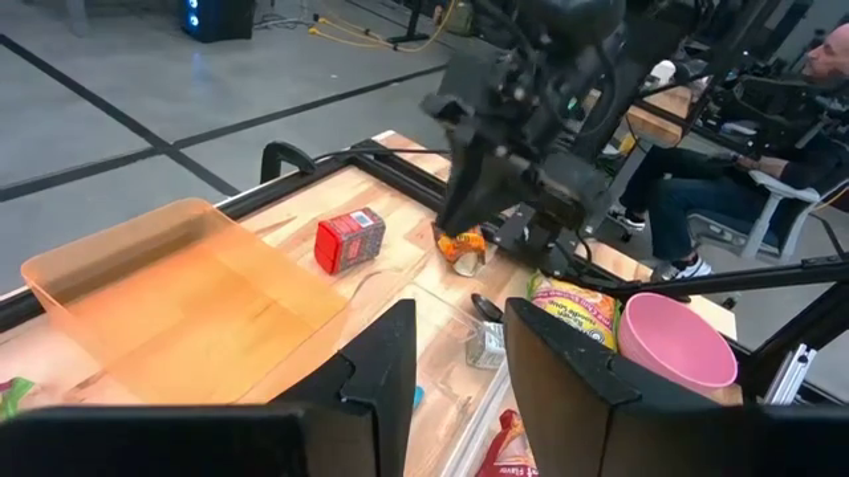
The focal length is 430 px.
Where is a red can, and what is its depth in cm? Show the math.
Location: (349, 236)
Opposite edges: (315, 252), (384, 225)
Span in pixels = √((384 - 315)² + (252 - 225)²) = 74 px
Physical span ≈ 9.9 cm
Distance from the camera = focal length · physical span / span in pixels = 430 · 9.9 / 74 = 57.5 cm
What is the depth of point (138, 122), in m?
2.274
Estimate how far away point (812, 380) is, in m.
0.648
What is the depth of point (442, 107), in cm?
33.2
